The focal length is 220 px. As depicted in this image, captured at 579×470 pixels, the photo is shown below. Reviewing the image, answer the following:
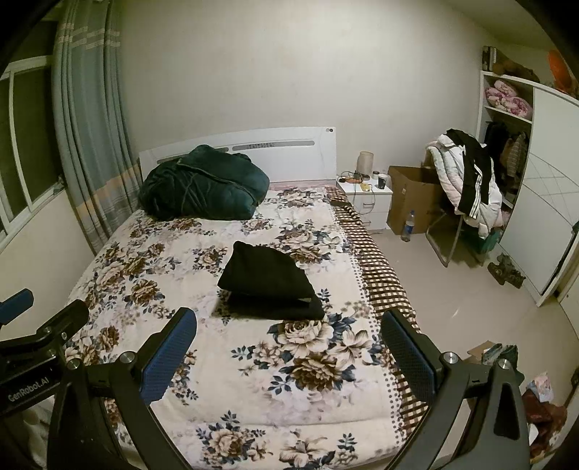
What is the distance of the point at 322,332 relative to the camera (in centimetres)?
68.2

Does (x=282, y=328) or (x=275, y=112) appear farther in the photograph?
(x=275, y=112)

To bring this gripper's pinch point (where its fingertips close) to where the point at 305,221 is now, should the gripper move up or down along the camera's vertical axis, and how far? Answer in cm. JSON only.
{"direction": "up", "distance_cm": 17.4}

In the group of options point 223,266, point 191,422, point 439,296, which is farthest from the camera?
point 439,296

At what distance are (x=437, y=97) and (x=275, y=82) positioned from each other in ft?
5.040

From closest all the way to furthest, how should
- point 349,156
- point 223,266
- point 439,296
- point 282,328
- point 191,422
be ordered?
point 191,422
point 282,328
point 223,266
point 439,296
point 349,156

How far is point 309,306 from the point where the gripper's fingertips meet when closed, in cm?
62.1

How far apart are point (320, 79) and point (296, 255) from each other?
1.415m

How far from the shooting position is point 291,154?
5.588 feet

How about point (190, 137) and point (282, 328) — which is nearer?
point (282, 328)

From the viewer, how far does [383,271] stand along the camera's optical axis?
0.901m

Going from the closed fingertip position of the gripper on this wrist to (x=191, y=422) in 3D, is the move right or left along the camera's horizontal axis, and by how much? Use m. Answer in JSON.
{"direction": "left", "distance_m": 0.277}

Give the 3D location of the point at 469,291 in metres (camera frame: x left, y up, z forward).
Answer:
(-1.460, -0.377, 1.314)

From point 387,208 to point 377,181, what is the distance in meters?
0.256

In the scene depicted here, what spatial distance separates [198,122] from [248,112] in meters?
0.420

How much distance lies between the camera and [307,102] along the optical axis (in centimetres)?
149.9

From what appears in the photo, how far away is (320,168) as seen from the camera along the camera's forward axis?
5.891 ft

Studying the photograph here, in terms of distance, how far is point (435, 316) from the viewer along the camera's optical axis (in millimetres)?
1203

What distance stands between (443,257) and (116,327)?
2.294 meters

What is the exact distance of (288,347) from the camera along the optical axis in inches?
25.53

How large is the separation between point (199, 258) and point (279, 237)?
422mm

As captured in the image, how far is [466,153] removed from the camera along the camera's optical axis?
1.211 m

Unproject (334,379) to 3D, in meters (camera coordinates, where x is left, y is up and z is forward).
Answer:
(-0.135, -0.389, 0.552)

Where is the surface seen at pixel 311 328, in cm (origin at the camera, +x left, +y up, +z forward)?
(-7.9, -27.6, 69.8)

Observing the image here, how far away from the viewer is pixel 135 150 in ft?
5.080

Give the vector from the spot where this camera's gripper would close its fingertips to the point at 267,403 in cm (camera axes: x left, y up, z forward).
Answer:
(5.8, -40.7, 37.8)

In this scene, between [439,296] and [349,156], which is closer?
[439,296]
